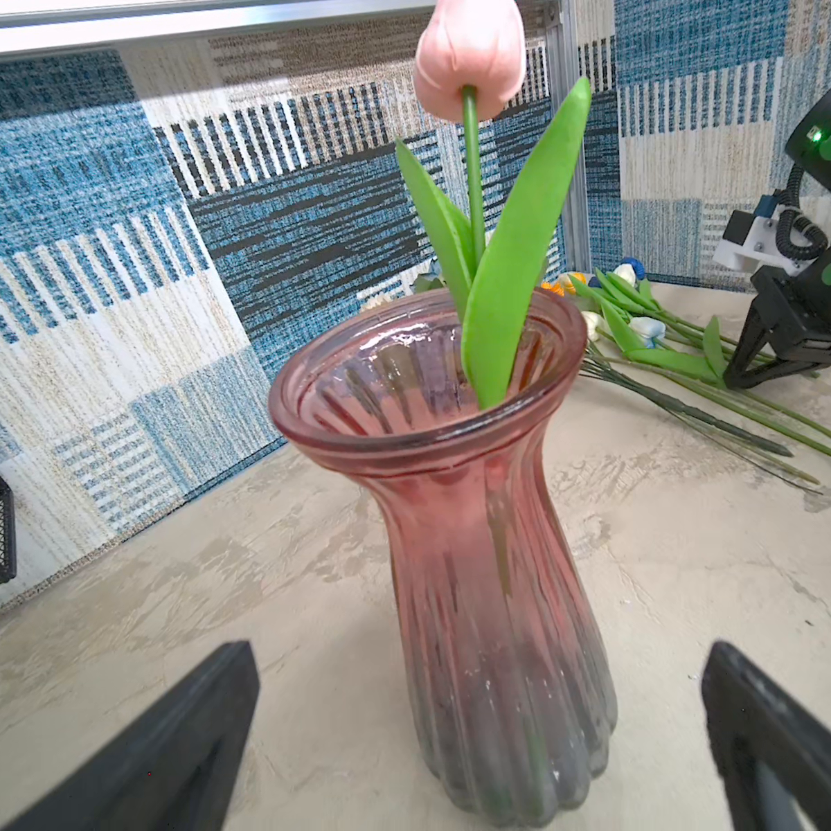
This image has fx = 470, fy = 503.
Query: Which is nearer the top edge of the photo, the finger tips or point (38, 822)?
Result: The finger tips.
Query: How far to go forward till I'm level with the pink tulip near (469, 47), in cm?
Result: Approximately 11.1 cm.
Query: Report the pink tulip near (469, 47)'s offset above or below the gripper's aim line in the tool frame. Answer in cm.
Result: Up by 11.5 cm.
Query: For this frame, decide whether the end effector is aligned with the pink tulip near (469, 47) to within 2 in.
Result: no
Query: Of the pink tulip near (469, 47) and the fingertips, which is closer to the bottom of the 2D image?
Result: The fingertips.
